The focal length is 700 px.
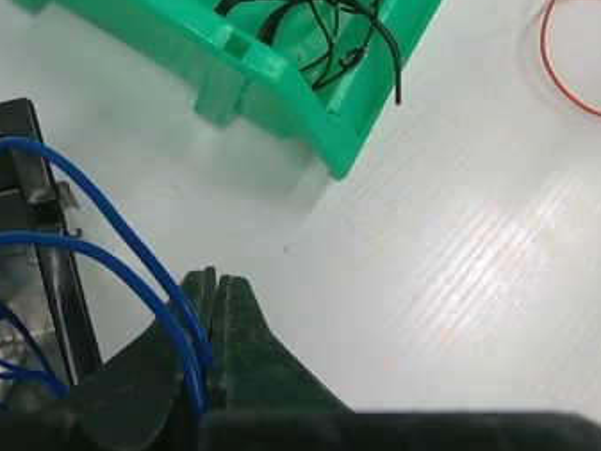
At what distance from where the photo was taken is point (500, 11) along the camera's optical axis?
0.317 m

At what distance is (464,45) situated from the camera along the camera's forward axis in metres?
0.312

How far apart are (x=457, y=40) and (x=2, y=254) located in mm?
211

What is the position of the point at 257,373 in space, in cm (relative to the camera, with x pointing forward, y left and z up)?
(8.9, 0.6, -1.9)

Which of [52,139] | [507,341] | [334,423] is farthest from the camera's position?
[507,341]

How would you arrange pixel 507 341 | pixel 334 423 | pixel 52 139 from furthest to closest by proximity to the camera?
pixel 507 341 → pixel 52 139 → pixel 334 423

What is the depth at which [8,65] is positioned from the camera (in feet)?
0.881

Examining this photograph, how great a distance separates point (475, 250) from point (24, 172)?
7.47 inches

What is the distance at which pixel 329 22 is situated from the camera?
11.43 inches

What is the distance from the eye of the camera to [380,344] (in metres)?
0.290

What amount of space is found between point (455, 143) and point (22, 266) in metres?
0.186

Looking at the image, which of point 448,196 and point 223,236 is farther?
point 448,196

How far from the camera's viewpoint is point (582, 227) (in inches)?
12.39

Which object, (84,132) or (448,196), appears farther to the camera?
(448,196)

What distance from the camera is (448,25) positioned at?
1.020ft

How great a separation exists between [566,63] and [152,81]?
18.5 cm

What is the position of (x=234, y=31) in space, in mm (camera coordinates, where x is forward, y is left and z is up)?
(209, 20, 59)

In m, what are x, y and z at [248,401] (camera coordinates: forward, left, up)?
(0.079, 0.006, -0.020)

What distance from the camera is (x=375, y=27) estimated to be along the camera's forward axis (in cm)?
25.3

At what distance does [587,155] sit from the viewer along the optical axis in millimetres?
319

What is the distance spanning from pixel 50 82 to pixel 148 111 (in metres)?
0.041

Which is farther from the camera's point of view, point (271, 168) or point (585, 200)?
point (585, 200)

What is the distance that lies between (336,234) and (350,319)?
0.035 m
